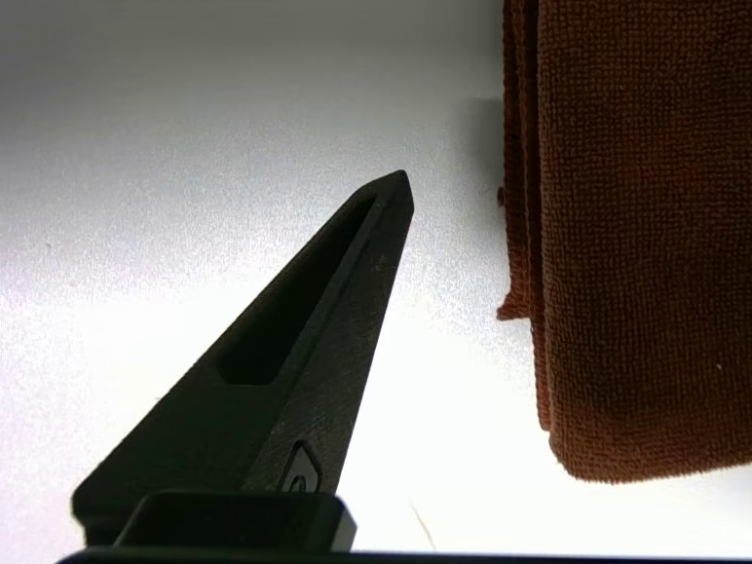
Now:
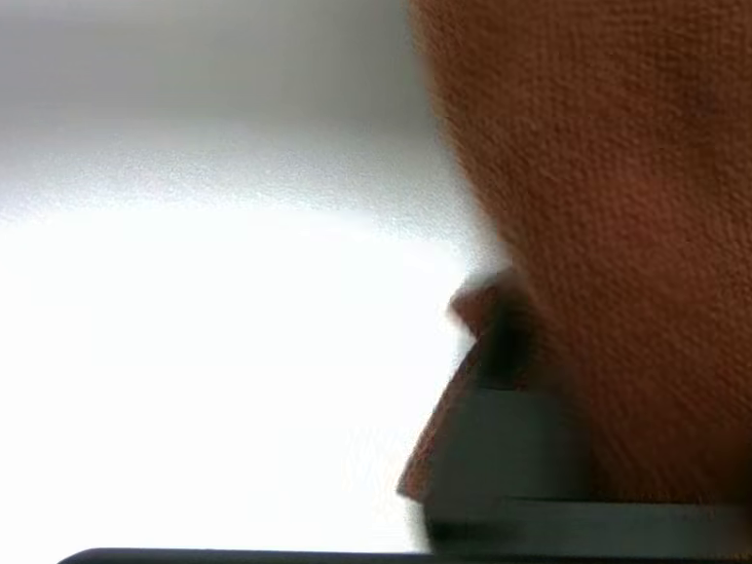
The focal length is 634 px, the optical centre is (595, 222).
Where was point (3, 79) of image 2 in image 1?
[171, 82]
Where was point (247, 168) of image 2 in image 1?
[368, 153]
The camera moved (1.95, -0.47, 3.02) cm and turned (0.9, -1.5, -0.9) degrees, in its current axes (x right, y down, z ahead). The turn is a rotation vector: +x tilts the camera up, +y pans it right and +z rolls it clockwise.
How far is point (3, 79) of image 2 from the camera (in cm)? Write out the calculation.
Match in image 1: (171, 82)
Lens distortion: small
Corrected for the turn = (171, 82) rotated by (-0.9, 1.5, 0.9) degrees = (198, 88)
Shift in x = 198 - 3 = 195 px
Pixels from centre = 198 - 595 = -397 px
Depth = (focal length * move right - pixels from centre * move ahead) / shift = (634 * 1.95 - (-397) * 3.02) / 195 = (1236.3 - (-1198.94)) / 195 = 2435.24 / 195 = 12.5 cm
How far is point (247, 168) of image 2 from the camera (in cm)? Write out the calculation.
Match in image 1: (368, 153)
Lens distortion: small
Corrected for the turn = (368, 153) rotated by (-0.9, 1.5, 0.9) degrees = (388, 160)
Shift in x = 388 - 247 = 141 px
Pixels from centre = 388 - 595 = -207 px
Depth = (focal length * move right - pixels from centre * move ahead) / shift = (634 * 1.95 - (-207) * 3.02) / 141 = (1236.3 - (-625.14)) / 141 = 1861.44 / 141 = 13.2 cm
